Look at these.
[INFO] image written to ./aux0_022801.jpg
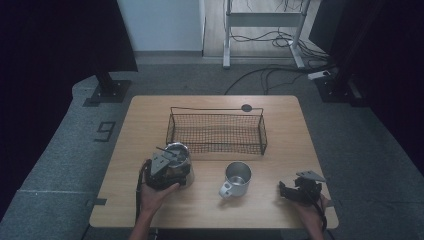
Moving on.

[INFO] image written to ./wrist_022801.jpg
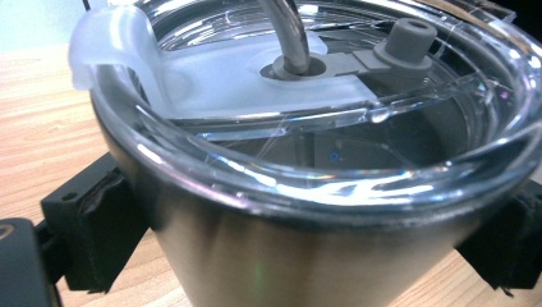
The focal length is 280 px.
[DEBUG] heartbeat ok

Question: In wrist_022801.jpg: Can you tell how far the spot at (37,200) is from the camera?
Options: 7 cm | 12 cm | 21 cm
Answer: 21 cm

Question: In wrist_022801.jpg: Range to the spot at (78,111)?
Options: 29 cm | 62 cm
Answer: 29 cm

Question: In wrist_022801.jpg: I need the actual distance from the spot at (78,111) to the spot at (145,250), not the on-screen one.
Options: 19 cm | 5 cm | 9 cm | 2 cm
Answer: 19 cm

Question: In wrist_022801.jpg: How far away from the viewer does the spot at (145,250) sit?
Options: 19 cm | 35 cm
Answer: 19 cm

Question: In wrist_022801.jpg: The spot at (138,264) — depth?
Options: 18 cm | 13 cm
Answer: 18 cm

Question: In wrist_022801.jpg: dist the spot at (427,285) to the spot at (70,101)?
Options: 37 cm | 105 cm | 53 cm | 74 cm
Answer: 37 cm

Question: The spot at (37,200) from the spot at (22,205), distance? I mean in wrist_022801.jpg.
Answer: 1 cm

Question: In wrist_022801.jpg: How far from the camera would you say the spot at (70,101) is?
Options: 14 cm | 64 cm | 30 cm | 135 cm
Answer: 30 cm

